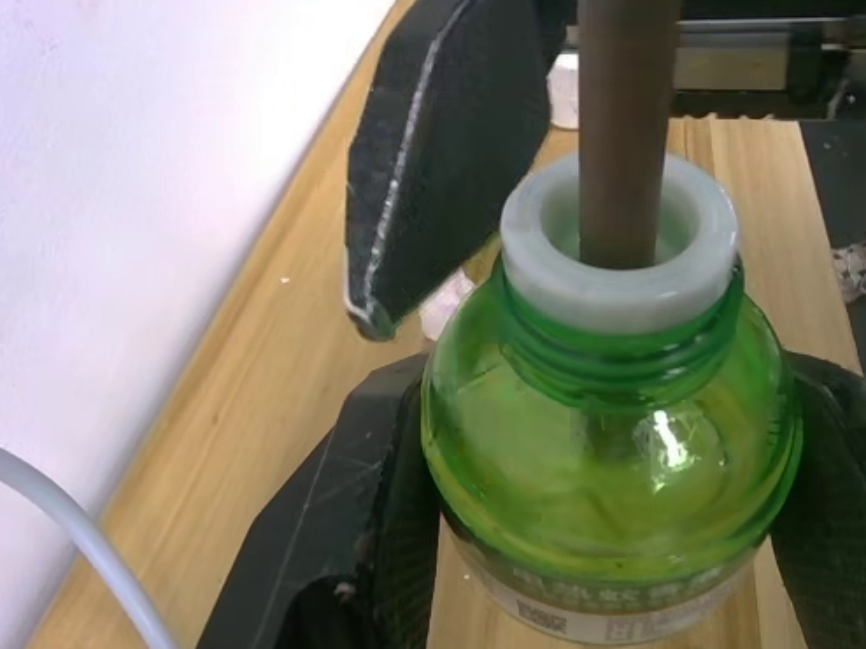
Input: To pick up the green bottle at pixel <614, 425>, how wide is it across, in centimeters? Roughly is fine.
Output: roughly 4 centimeters
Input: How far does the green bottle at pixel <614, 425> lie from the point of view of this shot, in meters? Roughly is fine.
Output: roughly 0.06 meters
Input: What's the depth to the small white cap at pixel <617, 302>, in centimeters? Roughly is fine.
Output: roughly 6 centimeters
